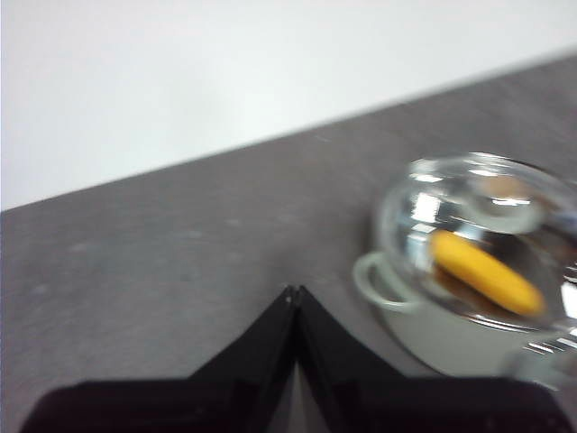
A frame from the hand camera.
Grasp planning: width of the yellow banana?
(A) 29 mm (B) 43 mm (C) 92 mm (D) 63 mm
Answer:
B
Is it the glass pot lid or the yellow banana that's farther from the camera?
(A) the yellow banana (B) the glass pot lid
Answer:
A
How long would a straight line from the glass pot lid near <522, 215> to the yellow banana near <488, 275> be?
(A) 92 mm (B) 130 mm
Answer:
A
